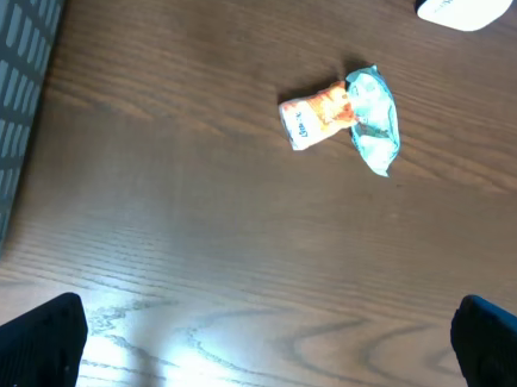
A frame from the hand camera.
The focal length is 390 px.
Is the arm lined up on the orange packet at (317, 114), give or take 3 cm? no
Can you confirm the teal packet at (375, 130) lies to the right of the end effector? yes
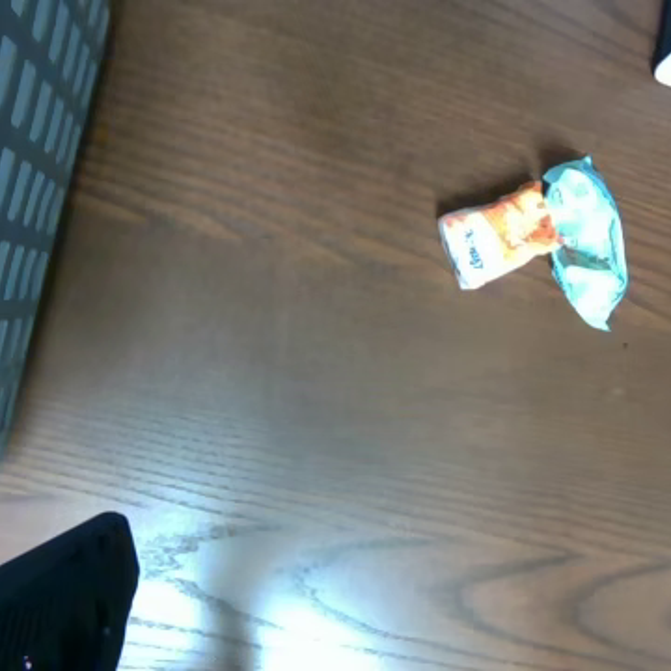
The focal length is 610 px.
Can you confirm the orange packet at (498, 233) lies to the right of the end effector? yes
